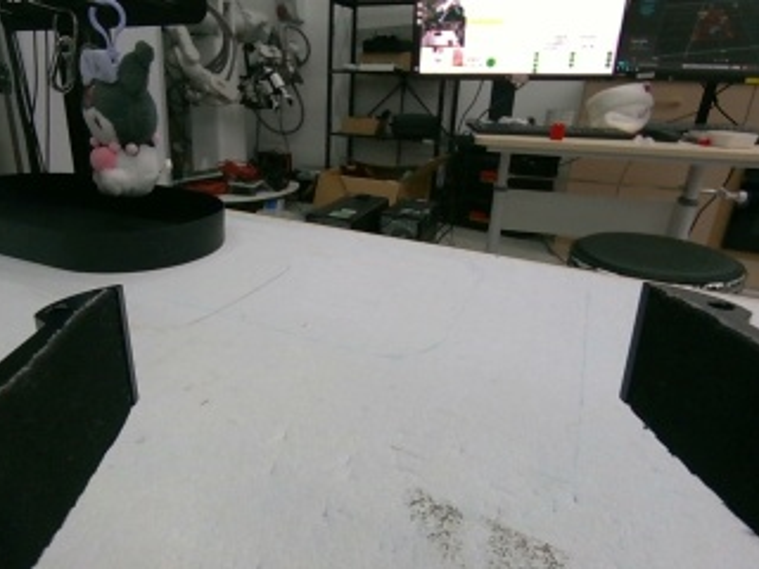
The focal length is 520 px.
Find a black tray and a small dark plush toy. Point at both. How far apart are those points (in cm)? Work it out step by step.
Black tray: pixel (103, 240), depth ~ 35.9 cm
Small dark plush toy: pixel (117, 103), depth ~ 41.8 cm
Offset across the image ~ 11.8 cm
Depth offset = 41.8 - 35.9 = 5.9 cm
Total distance = sqrt(offset across the image**2 + depth offset**2) = sqrt(11.8**2 + 5.9**2) = 13.2 cm
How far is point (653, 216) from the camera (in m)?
1.685
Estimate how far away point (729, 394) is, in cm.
7.5
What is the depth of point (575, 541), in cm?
16.1
